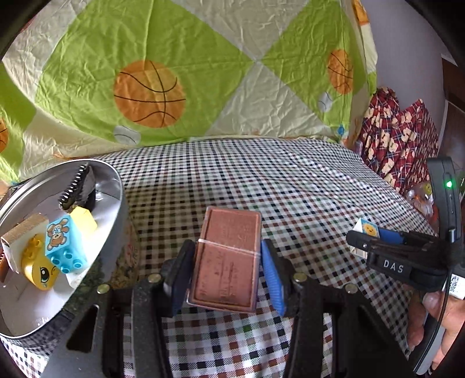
Work out whether the yellow brick or the round metal tin is the more distant one. Answer: My answer is the yellow brick.
Would the reddish-brown flat box make it through a 3 in-wide passage? (Y/N) Answer: Y.
